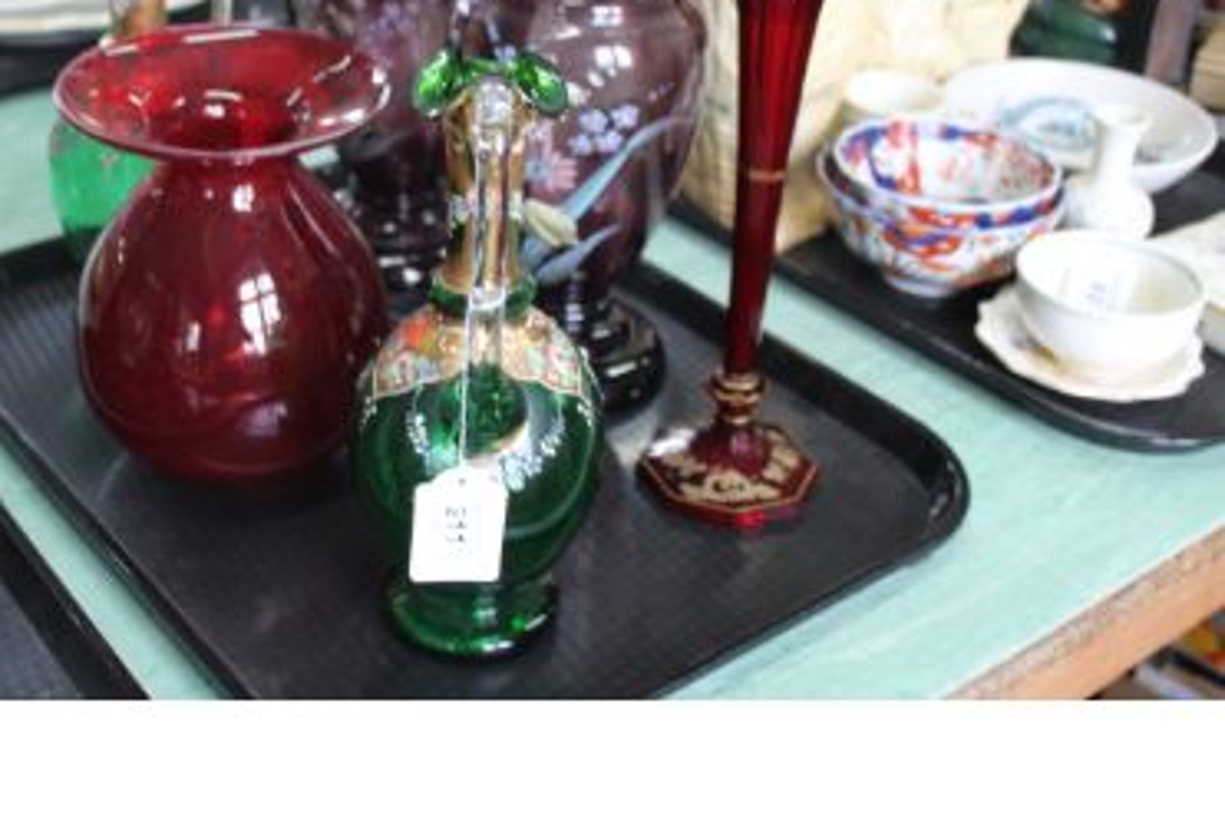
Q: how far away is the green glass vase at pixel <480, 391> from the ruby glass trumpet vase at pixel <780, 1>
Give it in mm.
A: 209 mm
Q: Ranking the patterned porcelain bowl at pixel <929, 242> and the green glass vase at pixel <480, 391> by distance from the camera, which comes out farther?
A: My answer is the patterned porcelain bowl.
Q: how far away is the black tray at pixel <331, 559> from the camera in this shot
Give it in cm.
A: It's 113.8 cm away.
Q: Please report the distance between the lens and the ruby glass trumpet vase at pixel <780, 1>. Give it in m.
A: About 1.103 m from the camera.
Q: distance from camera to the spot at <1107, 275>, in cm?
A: It's 130.2 cm away.
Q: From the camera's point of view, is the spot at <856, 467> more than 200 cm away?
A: no
